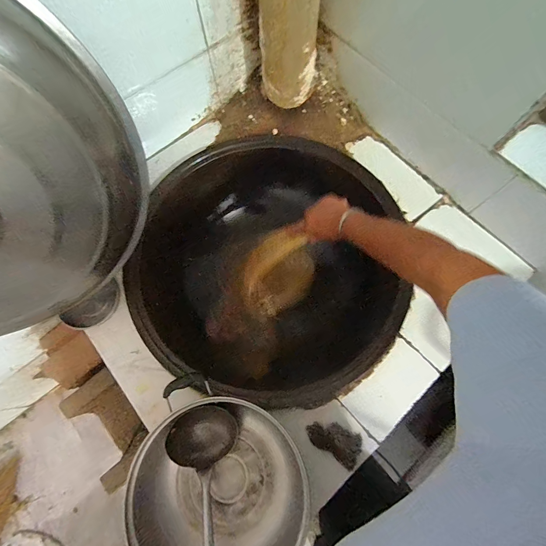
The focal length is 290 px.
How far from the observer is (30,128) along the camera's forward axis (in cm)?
34.8

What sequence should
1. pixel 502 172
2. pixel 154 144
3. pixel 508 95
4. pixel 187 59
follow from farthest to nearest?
1. pixel 154 144
2. pixel 187 59
3. pixel 502 172
4. pixel 508 95

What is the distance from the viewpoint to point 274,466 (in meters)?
0.50

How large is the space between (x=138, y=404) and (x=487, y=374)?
0.54m

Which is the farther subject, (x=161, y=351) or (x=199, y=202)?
(x=199, y=202)

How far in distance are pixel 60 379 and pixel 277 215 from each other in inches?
30.27

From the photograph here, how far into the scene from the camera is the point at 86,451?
1159 mm

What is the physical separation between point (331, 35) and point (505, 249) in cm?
57.8

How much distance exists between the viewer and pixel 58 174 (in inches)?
15.34

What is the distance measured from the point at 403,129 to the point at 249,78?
380 millimetres

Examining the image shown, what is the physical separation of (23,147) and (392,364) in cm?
64.7

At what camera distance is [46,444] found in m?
1.13

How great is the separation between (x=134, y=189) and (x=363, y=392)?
1.780 feet

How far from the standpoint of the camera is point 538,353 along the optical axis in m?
0.23

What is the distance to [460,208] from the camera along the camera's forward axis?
24.87 inches

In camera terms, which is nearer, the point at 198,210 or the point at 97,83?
the point at 97,83

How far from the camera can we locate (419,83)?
53.7 centimetres

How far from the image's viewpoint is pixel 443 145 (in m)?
0.57

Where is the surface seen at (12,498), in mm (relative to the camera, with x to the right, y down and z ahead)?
(-941, 814, 1059)

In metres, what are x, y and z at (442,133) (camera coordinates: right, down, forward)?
(0.324, -0.267, 0.560)

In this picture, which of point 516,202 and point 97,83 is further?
point 516,202

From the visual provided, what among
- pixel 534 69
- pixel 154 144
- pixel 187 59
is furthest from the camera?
pixel 154 144

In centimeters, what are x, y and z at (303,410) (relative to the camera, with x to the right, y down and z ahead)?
(5.5, 24.5, 52.0)
